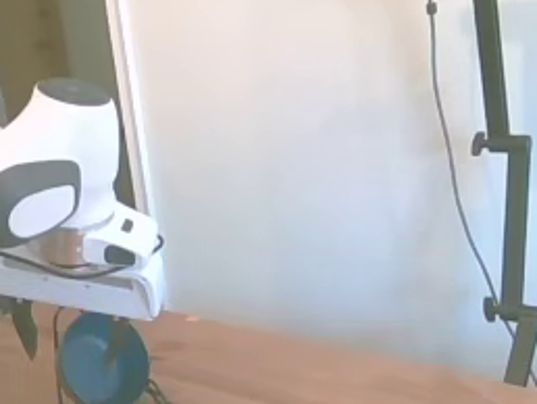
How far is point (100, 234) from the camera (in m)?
0.808
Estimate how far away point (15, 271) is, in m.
0.865
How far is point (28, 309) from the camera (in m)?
0.899
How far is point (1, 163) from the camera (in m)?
0.698
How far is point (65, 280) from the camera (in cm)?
85.9
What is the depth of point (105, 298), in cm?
86.3
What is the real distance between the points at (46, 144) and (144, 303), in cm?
22.2
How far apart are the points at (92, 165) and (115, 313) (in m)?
0.191
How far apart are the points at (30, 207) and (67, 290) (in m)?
0.182
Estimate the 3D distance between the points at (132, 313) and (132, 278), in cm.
4.7
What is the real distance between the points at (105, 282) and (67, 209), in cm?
13.9
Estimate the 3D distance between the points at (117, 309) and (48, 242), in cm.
11.5
